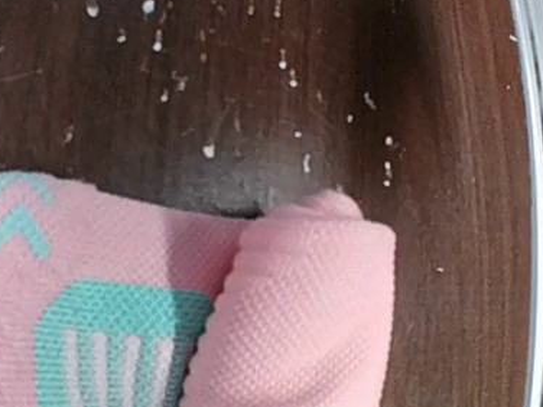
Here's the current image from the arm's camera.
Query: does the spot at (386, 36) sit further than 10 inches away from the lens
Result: no
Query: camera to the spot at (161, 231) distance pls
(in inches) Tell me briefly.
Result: The camera is 3.9 inches from the spot at (161, 231).
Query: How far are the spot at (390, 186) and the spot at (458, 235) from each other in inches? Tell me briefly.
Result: That's roughly 1.6 inches.
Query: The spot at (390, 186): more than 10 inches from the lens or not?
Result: no
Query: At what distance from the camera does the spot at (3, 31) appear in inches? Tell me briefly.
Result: It's 3.7 inches away.
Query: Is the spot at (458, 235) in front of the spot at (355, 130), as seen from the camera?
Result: no
